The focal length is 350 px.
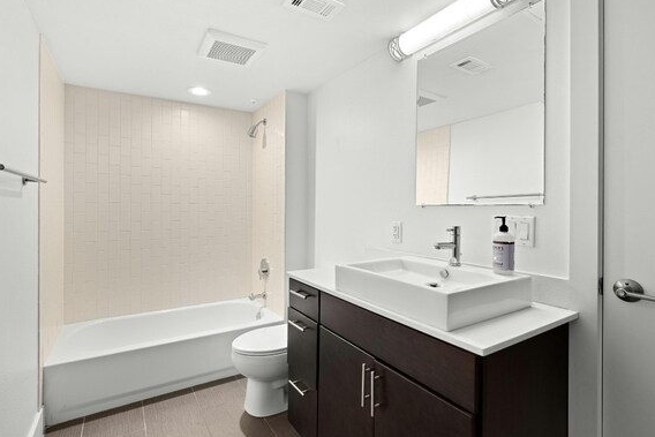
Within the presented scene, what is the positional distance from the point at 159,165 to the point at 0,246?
1.82m

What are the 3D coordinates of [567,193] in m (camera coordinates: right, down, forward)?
(0.85, -0.09, 1.29)

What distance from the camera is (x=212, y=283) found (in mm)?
3274

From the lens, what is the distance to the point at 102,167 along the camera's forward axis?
110 inches

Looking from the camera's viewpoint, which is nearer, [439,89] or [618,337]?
[618,337]

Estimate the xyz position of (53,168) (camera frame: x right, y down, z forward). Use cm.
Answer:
(-181, -33, 227)

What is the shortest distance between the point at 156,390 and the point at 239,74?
7.33ft

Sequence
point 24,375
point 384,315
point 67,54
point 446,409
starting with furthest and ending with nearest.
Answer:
point 67,54, point 24,375, point 384,315, point 446,409

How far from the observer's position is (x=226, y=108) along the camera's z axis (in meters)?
3.30

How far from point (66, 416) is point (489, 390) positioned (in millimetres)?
2356

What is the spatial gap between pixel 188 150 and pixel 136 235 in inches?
34.0

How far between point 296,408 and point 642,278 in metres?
1.55

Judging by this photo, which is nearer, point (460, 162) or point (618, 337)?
point (618, 337)

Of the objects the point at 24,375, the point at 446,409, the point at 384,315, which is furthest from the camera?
the point at 24,375

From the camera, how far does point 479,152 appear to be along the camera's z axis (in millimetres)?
1595

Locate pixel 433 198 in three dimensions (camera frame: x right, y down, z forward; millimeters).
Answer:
(524, -97, 1779)

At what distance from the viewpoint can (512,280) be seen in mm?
1238

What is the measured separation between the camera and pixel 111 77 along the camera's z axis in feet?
8.26

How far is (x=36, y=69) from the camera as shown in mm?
1813

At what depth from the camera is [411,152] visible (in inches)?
75.6

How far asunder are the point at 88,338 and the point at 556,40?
3351 millimetres

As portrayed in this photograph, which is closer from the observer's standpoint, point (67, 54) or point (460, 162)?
point (460, 162)

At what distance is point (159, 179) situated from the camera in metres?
3.01
